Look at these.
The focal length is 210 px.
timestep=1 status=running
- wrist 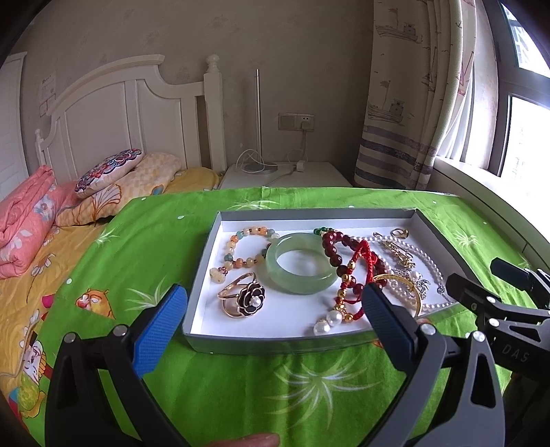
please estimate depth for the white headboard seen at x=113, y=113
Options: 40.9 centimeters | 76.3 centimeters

76.3 centimeters

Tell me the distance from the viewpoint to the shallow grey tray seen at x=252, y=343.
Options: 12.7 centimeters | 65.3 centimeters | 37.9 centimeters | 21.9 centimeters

12.7 centimeters

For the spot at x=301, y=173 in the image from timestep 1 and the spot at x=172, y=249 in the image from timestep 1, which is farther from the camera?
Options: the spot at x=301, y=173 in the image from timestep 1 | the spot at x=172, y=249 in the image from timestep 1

the spot at x=301, y=173 in the image from timestep 1

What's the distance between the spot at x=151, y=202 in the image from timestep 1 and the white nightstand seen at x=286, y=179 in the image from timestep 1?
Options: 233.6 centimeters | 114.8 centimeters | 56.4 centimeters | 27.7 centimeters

56.4 centimeters

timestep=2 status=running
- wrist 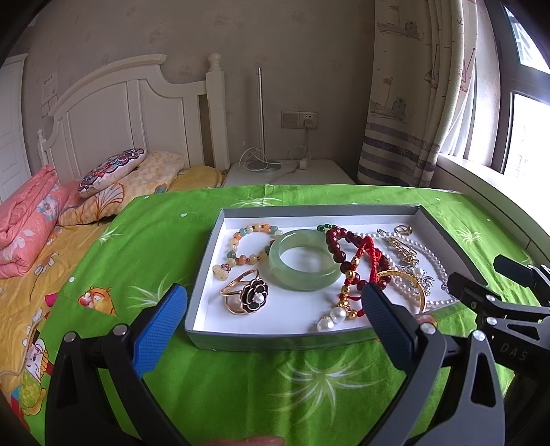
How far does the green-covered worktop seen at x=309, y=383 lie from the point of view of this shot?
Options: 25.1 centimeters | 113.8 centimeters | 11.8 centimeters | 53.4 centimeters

11.8 centimeters

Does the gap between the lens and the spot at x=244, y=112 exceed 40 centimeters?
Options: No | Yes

Yes

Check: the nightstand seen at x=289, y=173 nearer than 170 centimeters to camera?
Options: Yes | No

Yes

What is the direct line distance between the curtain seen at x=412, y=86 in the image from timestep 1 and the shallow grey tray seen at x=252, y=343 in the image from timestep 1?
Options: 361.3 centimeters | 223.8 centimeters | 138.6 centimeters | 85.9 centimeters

85.9 centimeters

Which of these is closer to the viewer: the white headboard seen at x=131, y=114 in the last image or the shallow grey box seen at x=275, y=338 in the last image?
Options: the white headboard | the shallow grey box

the shallow grey box

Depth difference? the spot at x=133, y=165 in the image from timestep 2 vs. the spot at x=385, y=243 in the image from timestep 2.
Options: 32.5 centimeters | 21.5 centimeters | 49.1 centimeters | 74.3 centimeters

49.1 centimeters

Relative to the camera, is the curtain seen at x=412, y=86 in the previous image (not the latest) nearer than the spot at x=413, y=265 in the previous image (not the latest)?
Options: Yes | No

No

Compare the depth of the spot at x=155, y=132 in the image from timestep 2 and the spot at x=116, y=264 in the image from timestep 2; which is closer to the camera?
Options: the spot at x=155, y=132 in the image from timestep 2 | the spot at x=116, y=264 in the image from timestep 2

the spot at x=116, y=264 in the image from timestep 2

